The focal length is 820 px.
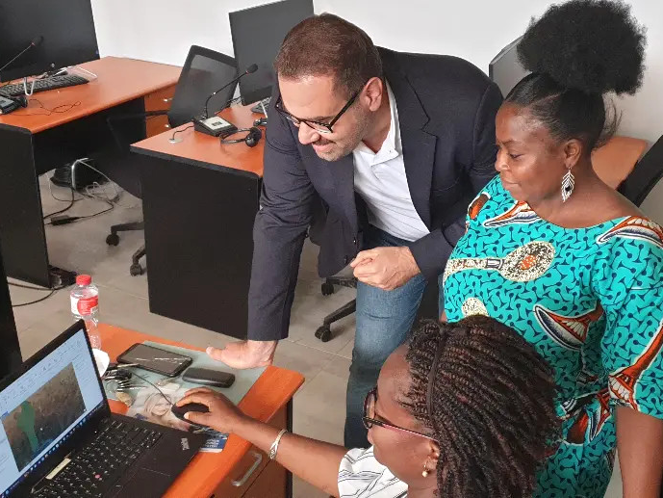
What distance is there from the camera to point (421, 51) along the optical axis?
412 centimetres

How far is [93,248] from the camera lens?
4.16 m

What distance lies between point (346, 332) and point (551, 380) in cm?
234

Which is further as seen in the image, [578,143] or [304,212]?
[304,212]

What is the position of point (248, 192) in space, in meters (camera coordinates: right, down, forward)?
(-0.33, -0.23, 3.24)

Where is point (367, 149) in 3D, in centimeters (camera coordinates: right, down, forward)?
(9, -25, 204)

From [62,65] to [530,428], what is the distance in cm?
357

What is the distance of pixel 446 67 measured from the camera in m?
2.03

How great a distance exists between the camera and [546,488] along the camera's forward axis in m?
1.57

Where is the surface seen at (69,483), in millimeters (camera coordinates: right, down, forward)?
(-496, 443, 1545)

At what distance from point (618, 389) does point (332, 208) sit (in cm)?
100

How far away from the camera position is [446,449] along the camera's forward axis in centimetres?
117

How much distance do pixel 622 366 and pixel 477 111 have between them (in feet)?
2.55

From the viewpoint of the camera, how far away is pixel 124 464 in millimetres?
1601

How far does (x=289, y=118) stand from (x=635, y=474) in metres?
1.04

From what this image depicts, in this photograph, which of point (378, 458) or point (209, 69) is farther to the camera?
point (209, 69)

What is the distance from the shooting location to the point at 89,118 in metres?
4.14

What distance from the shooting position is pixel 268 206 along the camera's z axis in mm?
2124

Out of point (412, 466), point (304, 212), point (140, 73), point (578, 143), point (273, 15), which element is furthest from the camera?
point (140, 73)

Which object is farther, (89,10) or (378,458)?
(89,10)

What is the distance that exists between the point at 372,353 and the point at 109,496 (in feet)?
3.01

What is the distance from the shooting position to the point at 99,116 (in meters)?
4.22

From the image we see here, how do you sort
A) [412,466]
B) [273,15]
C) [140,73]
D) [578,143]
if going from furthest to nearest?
[140,73] → [273,15] → [578,143] → [412,466]
